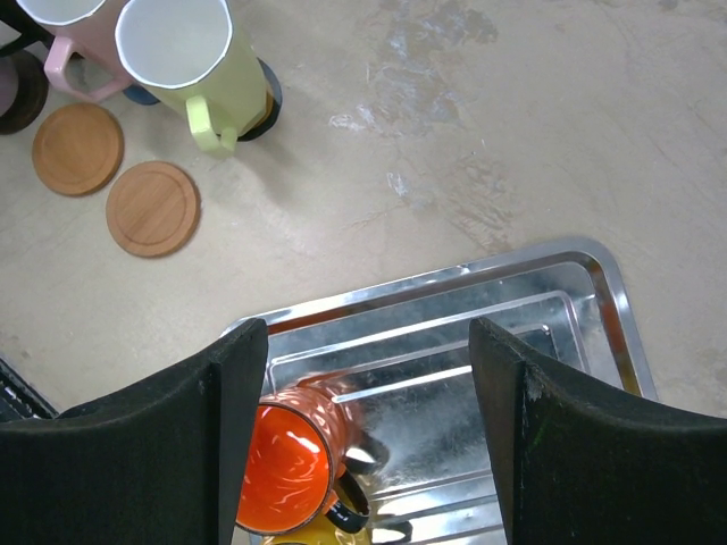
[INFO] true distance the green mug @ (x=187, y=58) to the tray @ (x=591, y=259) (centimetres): 36.0
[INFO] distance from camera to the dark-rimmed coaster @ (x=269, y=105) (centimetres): 40.8
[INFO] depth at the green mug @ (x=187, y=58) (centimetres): 34.1
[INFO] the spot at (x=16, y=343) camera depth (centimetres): 41.6
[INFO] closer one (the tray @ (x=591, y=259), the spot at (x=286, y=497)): spot at (x=286, y=497)
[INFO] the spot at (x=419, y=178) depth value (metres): 0.395
